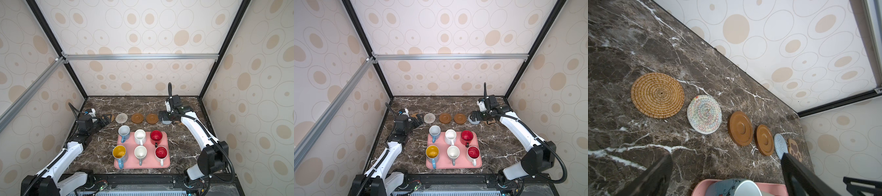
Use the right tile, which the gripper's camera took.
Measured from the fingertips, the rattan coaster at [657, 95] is 229 mm away.
